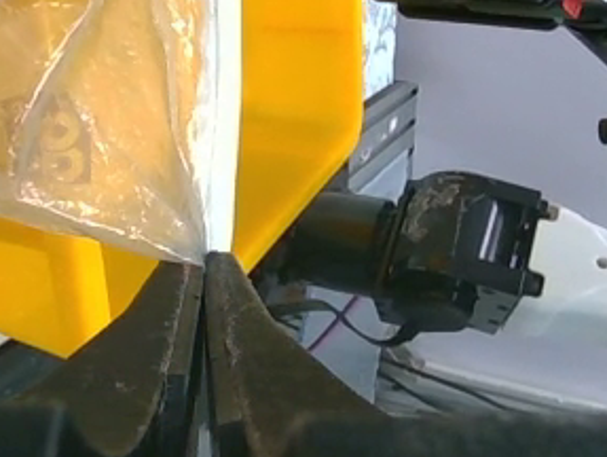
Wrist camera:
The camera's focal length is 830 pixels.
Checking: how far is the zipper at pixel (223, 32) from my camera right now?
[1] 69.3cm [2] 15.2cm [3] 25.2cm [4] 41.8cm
2
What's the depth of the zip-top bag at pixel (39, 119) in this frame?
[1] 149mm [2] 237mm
1
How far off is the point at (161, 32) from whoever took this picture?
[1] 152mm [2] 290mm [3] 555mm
1
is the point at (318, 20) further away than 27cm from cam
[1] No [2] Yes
2
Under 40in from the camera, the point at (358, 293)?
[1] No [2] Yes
2
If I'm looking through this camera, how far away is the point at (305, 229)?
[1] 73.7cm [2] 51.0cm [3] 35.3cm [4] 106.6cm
2
